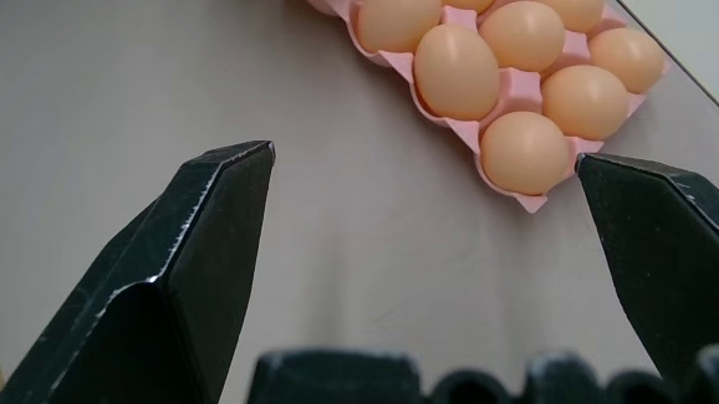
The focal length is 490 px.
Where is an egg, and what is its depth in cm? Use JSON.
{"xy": [457, 78], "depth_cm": 22.1}
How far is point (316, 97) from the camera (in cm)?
24.9
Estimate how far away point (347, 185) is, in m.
0.226
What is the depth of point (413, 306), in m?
0.203
